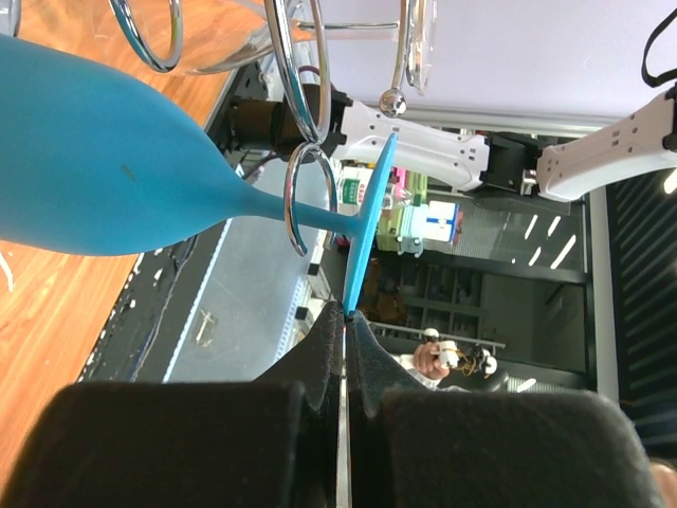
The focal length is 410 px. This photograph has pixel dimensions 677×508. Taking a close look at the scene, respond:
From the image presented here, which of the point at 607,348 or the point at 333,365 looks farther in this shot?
the point at 607,348

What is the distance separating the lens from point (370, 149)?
1.631ft

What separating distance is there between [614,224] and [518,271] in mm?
1025

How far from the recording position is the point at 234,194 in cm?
13.5

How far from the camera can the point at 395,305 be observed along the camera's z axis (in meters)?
4.781

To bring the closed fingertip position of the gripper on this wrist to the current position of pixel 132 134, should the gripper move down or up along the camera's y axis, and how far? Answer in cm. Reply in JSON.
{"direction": "up", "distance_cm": 5.5}

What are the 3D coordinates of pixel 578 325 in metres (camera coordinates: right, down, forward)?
(2.357, 0.684, 4.144)

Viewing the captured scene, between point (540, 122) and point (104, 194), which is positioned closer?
point (104, 194)

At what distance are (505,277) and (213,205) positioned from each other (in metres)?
4.751

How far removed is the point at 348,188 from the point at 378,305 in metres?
3.890

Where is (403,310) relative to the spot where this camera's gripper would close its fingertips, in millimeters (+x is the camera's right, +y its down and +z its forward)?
(672, 588, 4604)

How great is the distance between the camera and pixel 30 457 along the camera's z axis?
1.20 inches

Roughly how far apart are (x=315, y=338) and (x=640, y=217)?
455.3 centimetres

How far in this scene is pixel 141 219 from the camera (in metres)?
0.130

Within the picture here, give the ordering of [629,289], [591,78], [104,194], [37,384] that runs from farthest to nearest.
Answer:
1. [629,289]
2. [591,78]
3. [37,384]
4. [104,194]

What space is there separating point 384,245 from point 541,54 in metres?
3.575

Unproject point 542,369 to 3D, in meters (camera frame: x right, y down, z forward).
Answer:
(1.906, 1.084, 3.967)

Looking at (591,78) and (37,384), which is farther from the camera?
(591,78)

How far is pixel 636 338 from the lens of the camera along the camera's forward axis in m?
3.472

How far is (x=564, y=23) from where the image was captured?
25.00 inches

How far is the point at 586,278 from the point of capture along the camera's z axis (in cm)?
405.4

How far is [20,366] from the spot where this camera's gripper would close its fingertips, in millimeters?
293

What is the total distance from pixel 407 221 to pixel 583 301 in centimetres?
198.3

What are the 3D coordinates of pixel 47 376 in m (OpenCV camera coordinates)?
(-0.238, 0.095, 0.326)

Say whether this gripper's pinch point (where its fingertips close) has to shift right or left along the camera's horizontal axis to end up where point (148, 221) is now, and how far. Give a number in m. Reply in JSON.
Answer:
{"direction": "left", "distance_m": 0.062}

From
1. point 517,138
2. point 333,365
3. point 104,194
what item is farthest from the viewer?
point 517,138

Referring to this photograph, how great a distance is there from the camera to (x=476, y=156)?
510mm
